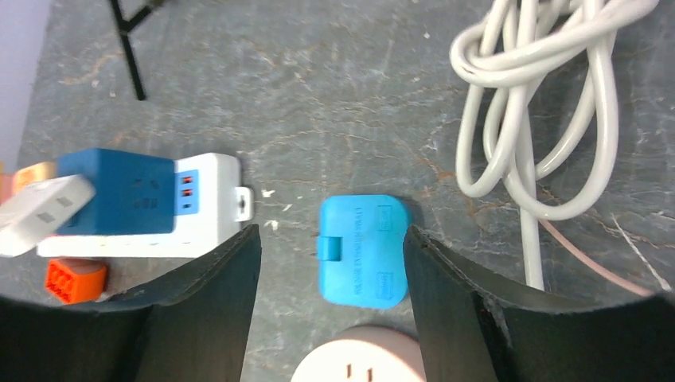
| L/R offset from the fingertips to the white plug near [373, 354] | 2.2 cm right |
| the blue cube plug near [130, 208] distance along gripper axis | 6.1 cm |
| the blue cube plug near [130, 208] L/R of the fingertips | left |
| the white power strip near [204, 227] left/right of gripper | left |
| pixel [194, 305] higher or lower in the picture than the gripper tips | lower |
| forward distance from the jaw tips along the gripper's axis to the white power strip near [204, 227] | 5.9 cm |
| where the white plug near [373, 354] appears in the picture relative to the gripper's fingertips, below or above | below |
